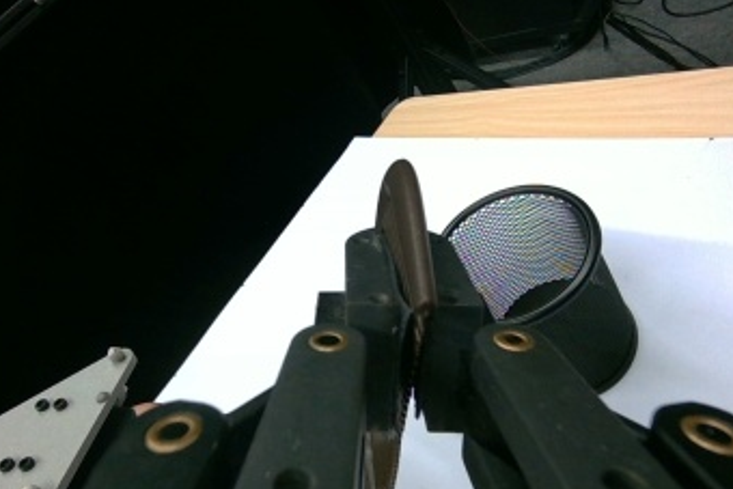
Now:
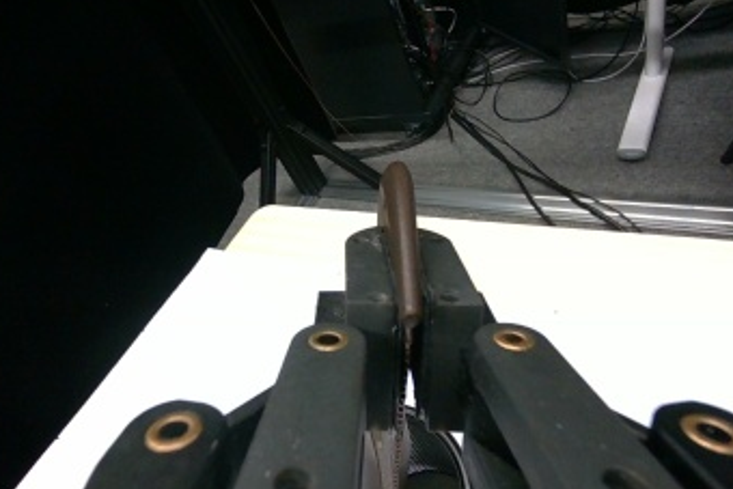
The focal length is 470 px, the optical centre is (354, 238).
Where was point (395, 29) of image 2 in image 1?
out of view
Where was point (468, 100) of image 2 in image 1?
out of view
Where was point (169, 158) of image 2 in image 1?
[314, 90]
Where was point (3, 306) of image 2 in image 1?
[191, 219]
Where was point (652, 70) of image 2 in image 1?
out of view
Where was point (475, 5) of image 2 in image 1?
out of view
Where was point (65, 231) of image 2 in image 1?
[233, 157]
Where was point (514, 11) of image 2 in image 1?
out of view
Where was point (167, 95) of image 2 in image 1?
[310, 30]
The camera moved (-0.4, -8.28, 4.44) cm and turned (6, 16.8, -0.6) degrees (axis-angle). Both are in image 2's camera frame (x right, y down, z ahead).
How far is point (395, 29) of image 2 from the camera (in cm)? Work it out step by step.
In image 1: out of view, so can't triangulate
Depth by eye ≈ 142.9 cm
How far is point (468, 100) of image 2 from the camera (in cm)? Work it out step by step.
In image 1: out of view, so can't triangulate
Depth by eye ≈ 174.1 cm
